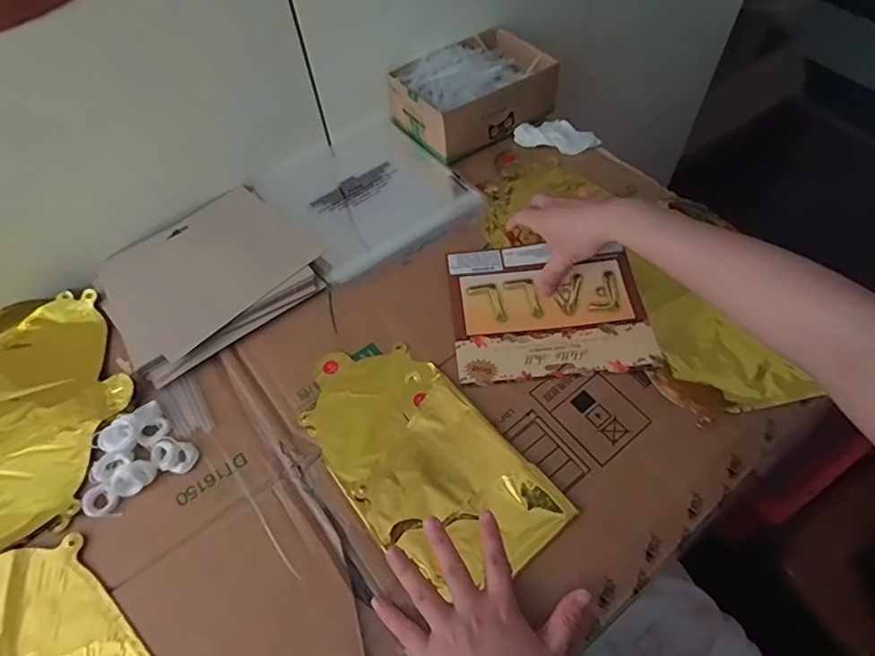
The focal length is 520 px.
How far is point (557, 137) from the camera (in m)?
0.647
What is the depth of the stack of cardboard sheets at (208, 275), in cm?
56.5
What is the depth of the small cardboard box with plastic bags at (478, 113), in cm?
68.9
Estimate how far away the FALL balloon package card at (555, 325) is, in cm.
53.8
